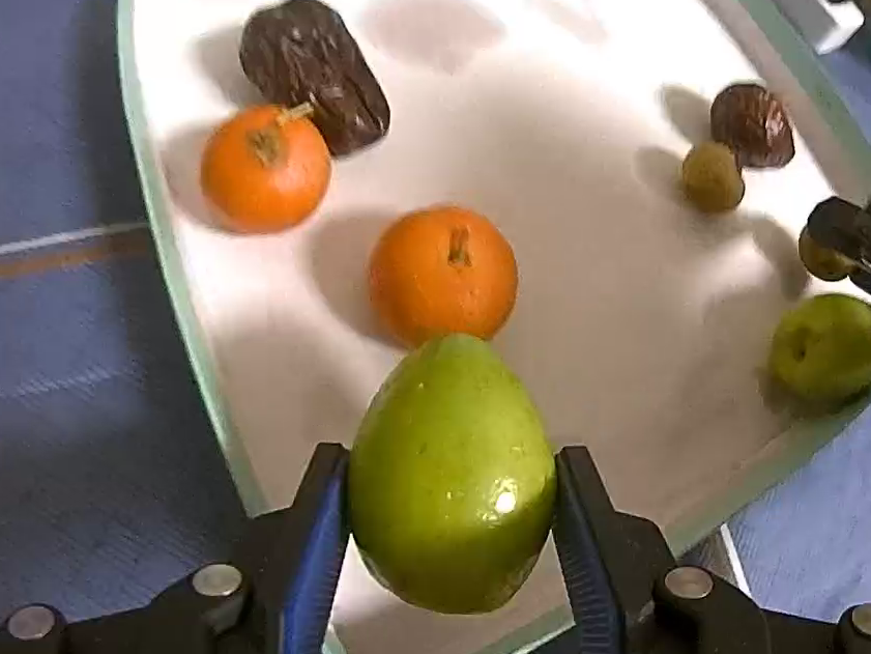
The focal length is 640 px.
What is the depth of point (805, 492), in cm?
19.5
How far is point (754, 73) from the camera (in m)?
0.287
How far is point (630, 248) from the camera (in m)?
0.213
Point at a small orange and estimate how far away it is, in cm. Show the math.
Position in the image: (441, 272)
Edge pixels: (368, 282), (516, 266)
Size in pixels = sqrt((516 - 368)**2 + (282 - 266)**2) = 149 px
True size ~ 3.8 cm
Distance = focal length * true size / size in pixels = 640 * 3.8 / 149 = 16.3 cm
